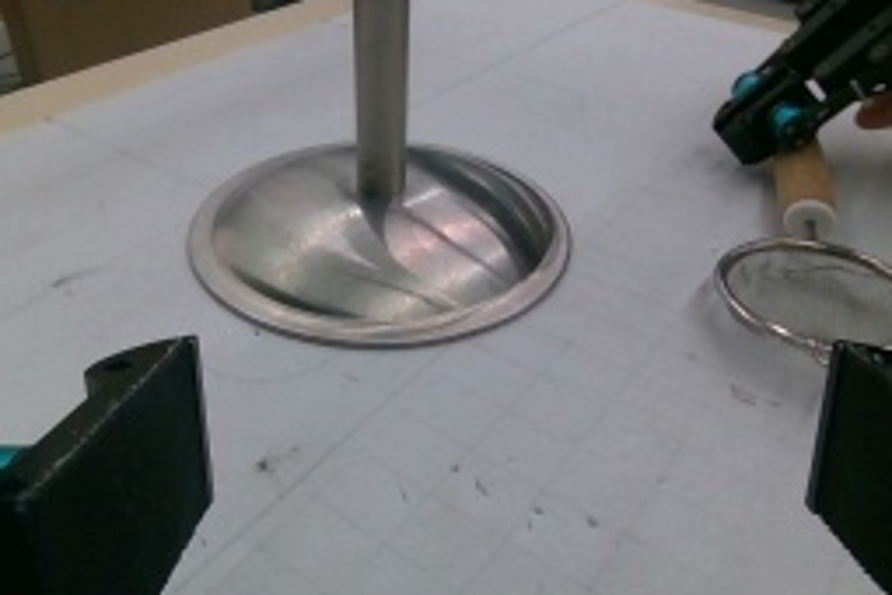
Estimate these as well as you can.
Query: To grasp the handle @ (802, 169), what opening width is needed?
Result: approximately 2.4 cm
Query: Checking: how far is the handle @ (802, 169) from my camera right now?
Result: approximately 32.1 cm
